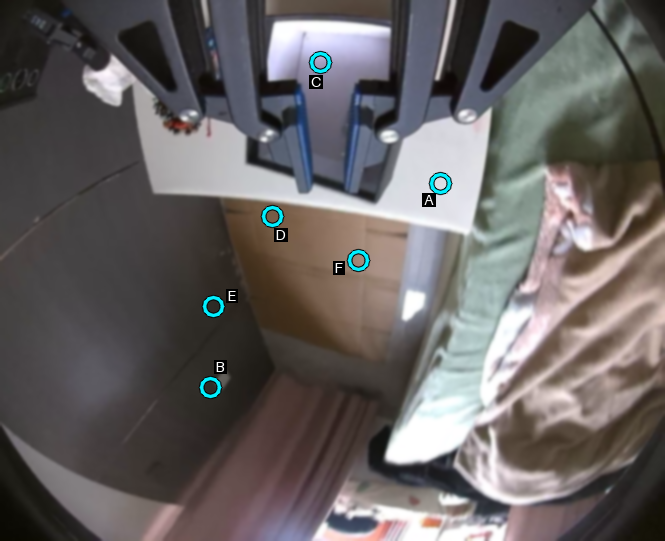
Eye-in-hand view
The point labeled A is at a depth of 187 millimetres.
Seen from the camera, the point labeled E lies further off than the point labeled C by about 803 millimetres.
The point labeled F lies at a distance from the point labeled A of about 649 millimetres.
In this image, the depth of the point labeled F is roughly 831 millimetres.
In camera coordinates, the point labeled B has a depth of 978 millimetres.
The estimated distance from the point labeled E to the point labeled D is 465 millimetres.
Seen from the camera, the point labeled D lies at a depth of 860 millimetres.
